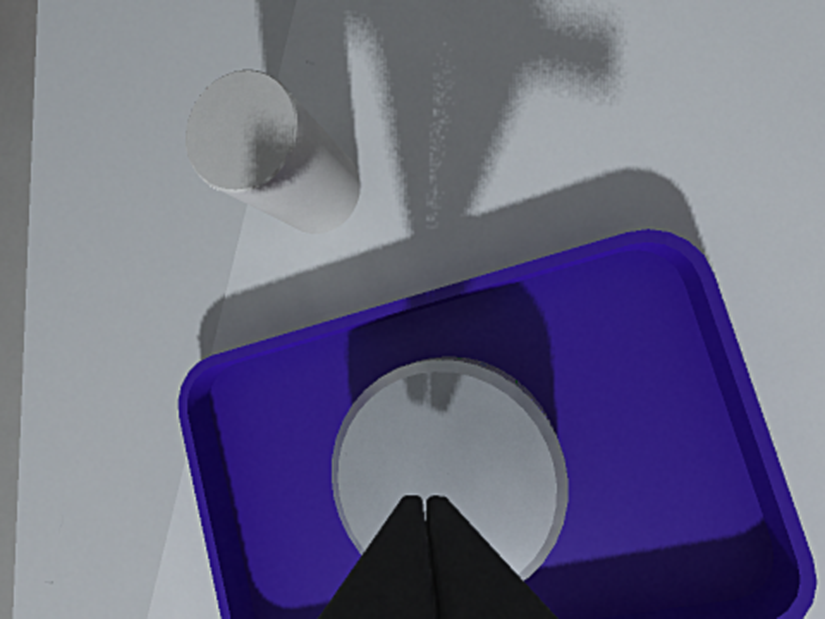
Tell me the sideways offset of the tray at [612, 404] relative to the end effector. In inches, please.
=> Right 3.0 inches
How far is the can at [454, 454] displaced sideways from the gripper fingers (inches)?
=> Right 0.5 inches
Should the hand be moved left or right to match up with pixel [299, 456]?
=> Left
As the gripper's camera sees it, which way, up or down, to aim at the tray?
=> Up
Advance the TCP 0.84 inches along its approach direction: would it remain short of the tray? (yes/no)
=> Yes
